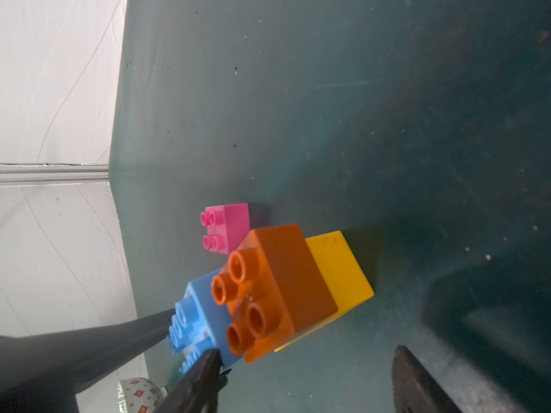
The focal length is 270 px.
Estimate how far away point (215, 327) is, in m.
0.097
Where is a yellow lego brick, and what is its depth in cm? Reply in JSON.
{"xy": [350, 288], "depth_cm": 11.7}
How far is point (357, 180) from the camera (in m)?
0.125
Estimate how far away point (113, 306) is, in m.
0.648
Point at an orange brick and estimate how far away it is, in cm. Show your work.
Pixel: (268, 285)
Edges: (242, 241), (289, 338)
Size in the image = √((289 - 242)² + (338 - 241)²) = 108 px
Actual size ≈ 3.2 cm
Depth = focal length · actual size / size in the image = 270 · 3.2 / 108 = 8.0 cm
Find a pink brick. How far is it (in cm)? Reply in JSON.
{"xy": [225, 219], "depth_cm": 18.9}
